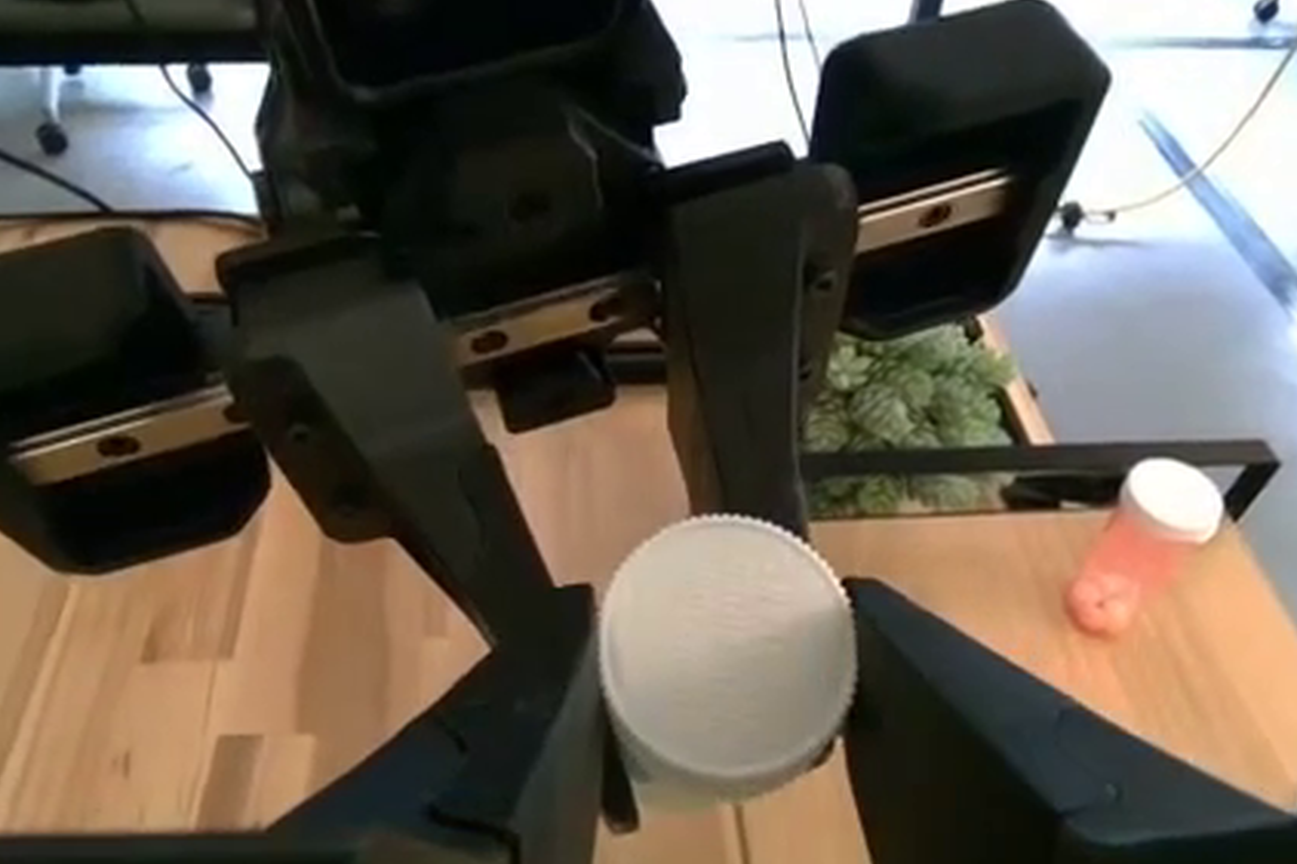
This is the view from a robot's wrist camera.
If a second camera were placed far out along the first camera's view direction, facing back at it, which object would it see as closer, the pink bottle at (1169, 515) or the white cap at (723, 619)?

The pink bottle.

If a pointer landed on the pink bottle at (1169, 515) when it was meant for the white cap at (723, 619), which direction would correct it, right or left?

Left.

Is the horizontal gap from the pink bottle at (1169, 515) to the right edge bigger than half the image width?

No.

